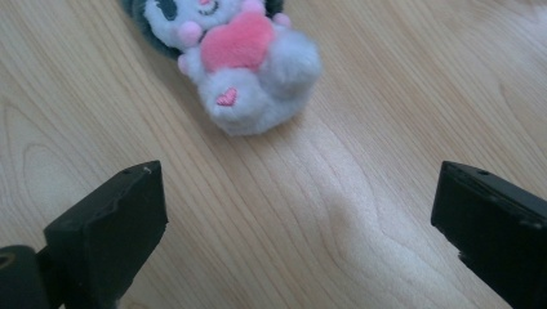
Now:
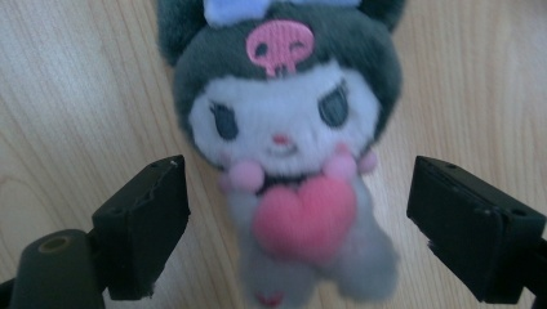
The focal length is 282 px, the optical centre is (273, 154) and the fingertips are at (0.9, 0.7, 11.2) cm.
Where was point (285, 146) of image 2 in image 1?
[210, 4]
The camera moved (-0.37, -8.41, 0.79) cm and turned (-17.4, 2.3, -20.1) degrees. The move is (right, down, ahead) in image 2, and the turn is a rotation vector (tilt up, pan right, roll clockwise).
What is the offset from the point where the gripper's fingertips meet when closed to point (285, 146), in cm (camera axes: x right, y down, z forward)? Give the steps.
Match in image 1: (210, 4)
Lens distortion: small
With the camera's turn undone = (210, 4) rotated by (17.4, -2.3, 20.1) degrees = (268, -153)
Disparity in y = -153 − 146 = -299 px
Pixels from centre = -153 − 154 = -307 px
Depth = (focal length × move down − pixels from centre × move ahead) / disparity = (282 × (-8.41) − (-307) × 0.79) / (-299) = (-2371.62 − (-242.53)) / (-299) = -2129.09 / (-299) = 7.1 cm
Right of the camera = (x − centre x) × depth / focal length = (285 − 273) × 7.1 / 282 = 0.3 cm
Down from the camera = (y − centre y) × depth / focal length = (146 − 154) × 7.1 / 282 = -0.2 cm
Offset = (right, down, depth) − fingertips = (0.3, -0.2, 7.1) − (0.9, 0.7, 11.2) = (-0.6, -0.9, -4.1) cm
Would closing now pinch that exact spot? no
